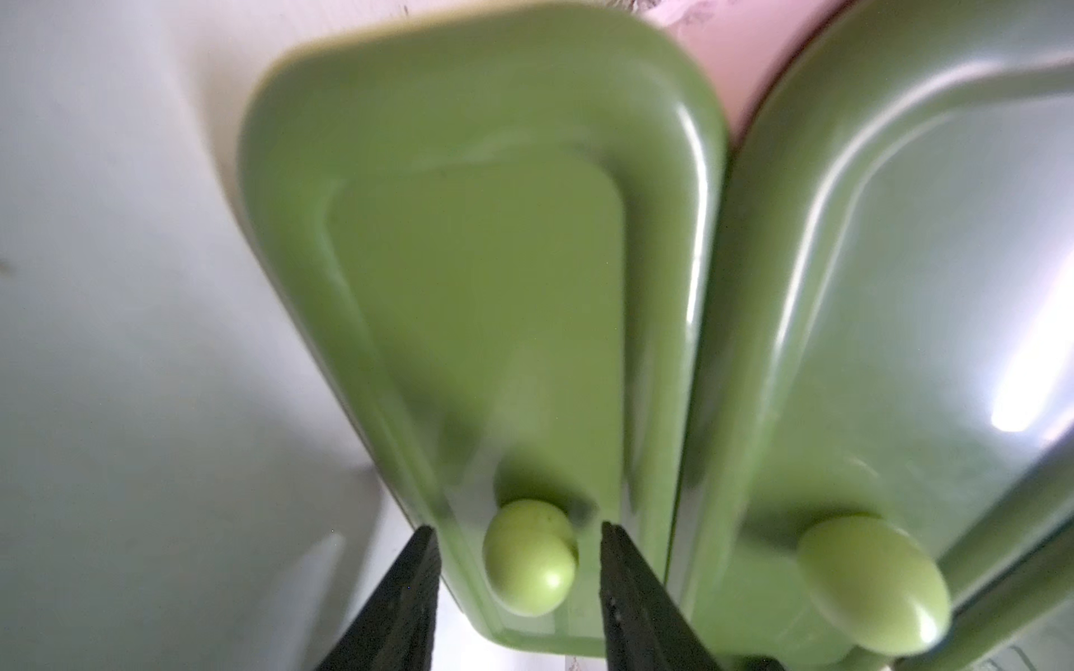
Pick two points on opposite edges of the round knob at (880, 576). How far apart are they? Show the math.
Real size ≈ 2.4 cm
Edges: (834, 624), (915, 542)
Size in the image = √((915 - 834)² + (624 - 542)²) = 115 px
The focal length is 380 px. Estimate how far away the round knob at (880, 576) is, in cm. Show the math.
Distance = focal length × real size / size in the image = 380 × 2.4 / 115 = 7.9 cm
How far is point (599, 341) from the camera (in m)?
0.064
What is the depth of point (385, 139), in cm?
4.9
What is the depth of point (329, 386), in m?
0.076
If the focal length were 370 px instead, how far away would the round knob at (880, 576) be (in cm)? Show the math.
Distance = focal length × real size / size in the image = 370 × 2.4 / 115 = 7.7 cm
